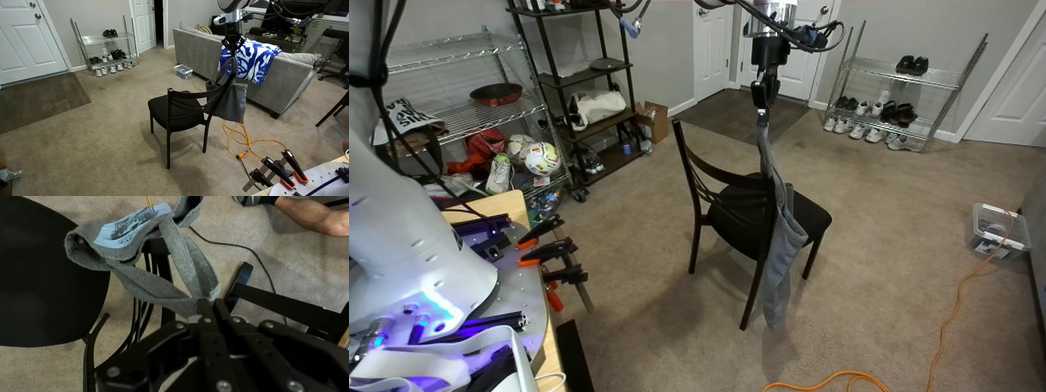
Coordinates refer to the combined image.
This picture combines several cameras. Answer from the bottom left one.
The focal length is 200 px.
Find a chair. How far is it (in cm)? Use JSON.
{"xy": [43, 277], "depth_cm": 60.8}
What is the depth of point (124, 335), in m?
1.224
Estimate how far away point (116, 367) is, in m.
0.087
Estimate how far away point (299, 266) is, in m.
1.426
